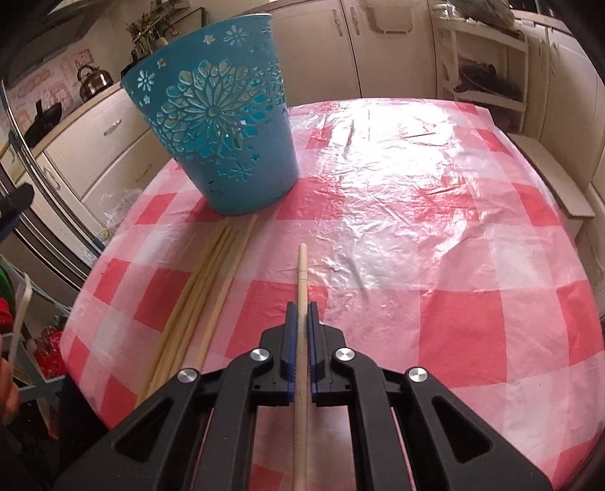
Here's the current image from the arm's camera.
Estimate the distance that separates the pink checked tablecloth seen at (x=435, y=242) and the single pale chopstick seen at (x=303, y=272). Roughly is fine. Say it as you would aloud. nine centimetres
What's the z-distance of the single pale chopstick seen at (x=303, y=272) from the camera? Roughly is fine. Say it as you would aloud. fifteen centimetres
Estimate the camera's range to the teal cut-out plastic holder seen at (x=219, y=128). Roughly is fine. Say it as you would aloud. fourteen centimetres
